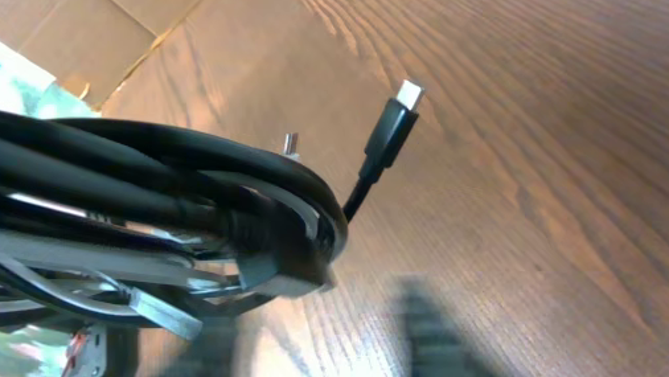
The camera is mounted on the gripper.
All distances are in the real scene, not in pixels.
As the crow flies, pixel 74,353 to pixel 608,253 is 50 centimetres.
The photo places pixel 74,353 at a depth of 45 centimetres.
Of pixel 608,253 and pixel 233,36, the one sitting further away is pixel 233,36.
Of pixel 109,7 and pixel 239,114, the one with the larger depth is pixel 109,7.
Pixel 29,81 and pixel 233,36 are 48 centimetres apart.
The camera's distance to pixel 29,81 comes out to 82 centimetres.
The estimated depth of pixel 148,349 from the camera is 43 centimetres.
